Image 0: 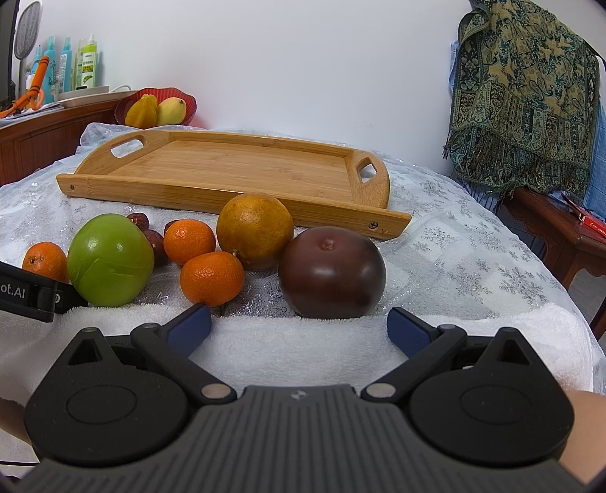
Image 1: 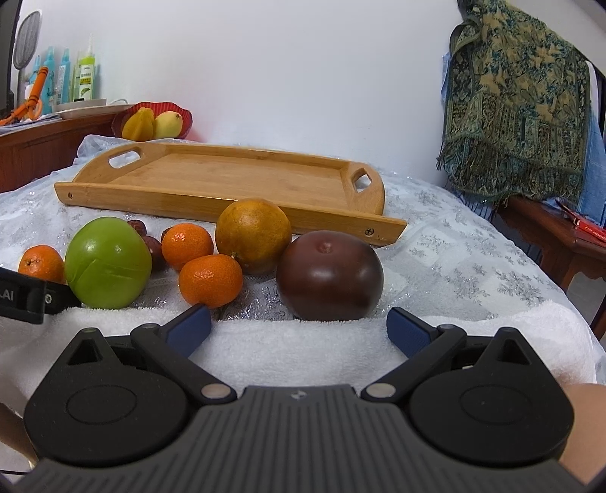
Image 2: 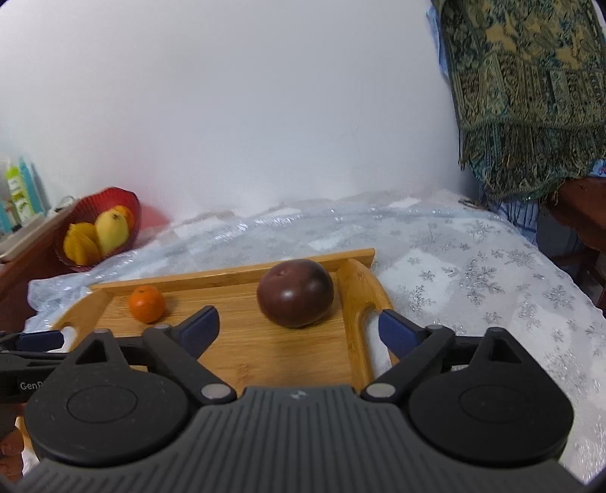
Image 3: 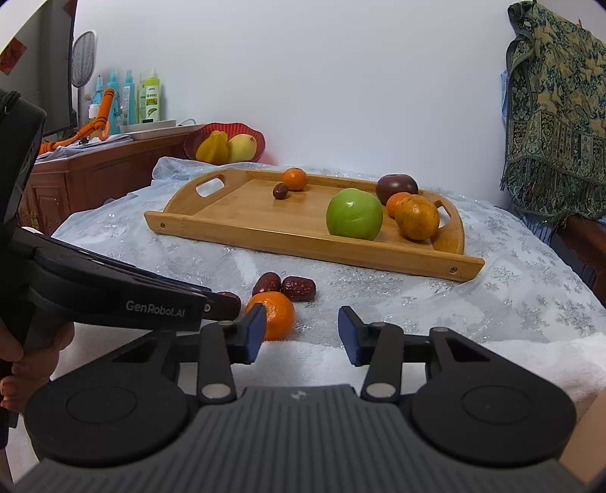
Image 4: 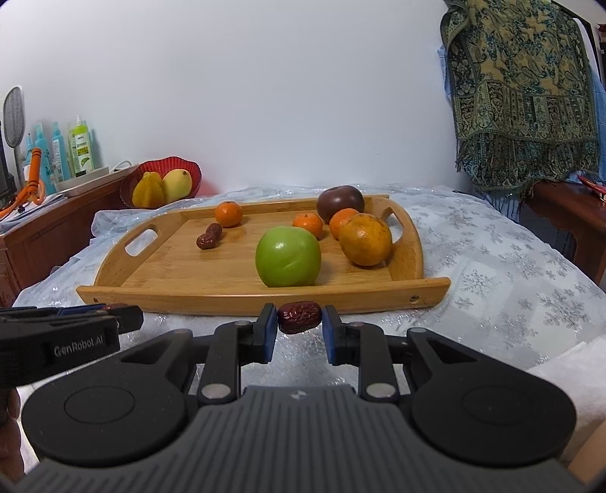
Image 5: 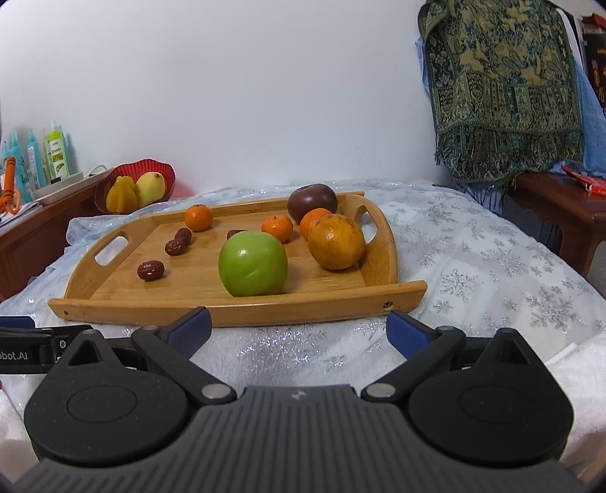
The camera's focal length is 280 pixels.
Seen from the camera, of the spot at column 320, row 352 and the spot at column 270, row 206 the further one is the spot at column 270, row 206.
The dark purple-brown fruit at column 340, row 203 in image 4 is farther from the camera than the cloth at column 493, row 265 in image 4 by 9.7 cm.
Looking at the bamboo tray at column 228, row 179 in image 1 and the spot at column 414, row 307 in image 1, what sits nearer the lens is the spot at column 414, row 307 in image 1.
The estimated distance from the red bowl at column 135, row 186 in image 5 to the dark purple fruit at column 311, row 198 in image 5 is 44.5 cm.
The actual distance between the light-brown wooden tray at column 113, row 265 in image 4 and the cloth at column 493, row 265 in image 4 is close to 44.8 cm.
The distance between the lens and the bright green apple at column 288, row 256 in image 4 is 22.7 cm.
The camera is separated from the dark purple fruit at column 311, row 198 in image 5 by 35.1 cm.
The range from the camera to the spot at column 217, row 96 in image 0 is 71.0 cm.
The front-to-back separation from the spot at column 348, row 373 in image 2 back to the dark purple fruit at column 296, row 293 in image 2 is 3.1 cm.
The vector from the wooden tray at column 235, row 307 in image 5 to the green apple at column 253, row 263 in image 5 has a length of 3.6 cm.
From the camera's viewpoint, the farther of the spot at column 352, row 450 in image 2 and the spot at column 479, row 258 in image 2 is the spot at column 479, row 258 in image 2.
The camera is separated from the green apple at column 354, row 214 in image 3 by 26.4 cm.
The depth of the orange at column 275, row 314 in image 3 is 18.6 cm.
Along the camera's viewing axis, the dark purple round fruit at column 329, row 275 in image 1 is 15.0 cm out.
